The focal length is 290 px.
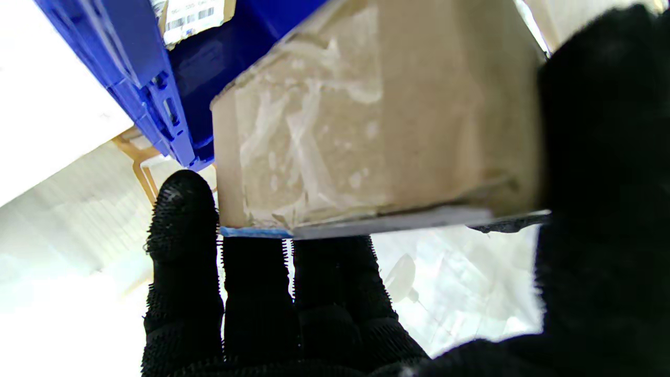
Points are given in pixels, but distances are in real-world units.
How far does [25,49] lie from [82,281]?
36.6 centimetres

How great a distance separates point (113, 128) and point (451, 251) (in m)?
0.798

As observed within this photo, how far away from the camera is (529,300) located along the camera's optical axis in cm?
84.3

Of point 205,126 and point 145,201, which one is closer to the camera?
point 205,126

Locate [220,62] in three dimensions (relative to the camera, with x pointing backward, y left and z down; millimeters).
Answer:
(-311, 117, -141)

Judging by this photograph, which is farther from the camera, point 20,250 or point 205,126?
point 20,250

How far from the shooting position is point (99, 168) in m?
0.502

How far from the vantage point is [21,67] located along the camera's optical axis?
0.235 meters

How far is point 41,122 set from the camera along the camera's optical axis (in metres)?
0.298

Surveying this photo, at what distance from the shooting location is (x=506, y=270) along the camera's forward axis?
2.794 ft

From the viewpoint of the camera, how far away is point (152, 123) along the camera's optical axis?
0.183 m

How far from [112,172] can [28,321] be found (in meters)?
0.251

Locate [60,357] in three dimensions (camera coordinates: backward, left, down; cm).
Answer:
(-39.9, 38.1, 23.7)

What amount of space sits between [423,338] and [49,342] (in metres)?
0.683

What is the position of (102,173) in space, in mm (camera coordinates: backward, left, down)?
(-504, 400, -34)

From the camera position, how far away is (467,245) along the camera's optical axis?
2.711 ft

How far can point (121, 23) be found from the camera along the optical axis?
0.094 m

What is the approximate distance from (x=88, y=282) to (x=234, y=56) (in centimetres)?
42.4

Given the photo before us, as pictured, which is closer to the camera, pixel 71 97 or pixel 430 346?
pixel 71 97

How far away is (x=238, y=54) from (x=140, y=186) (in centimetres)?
36.6

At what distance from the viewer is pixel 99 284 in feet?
1.502

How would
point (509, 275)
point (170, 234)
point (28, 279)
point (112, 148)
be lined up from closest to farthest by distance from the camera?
point (170, 234) → point (28, 279) → point (112, 148) → point (509, 275)

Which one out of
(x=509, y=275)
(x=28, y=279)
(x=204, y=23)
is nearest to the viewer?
(x=204, y=23)
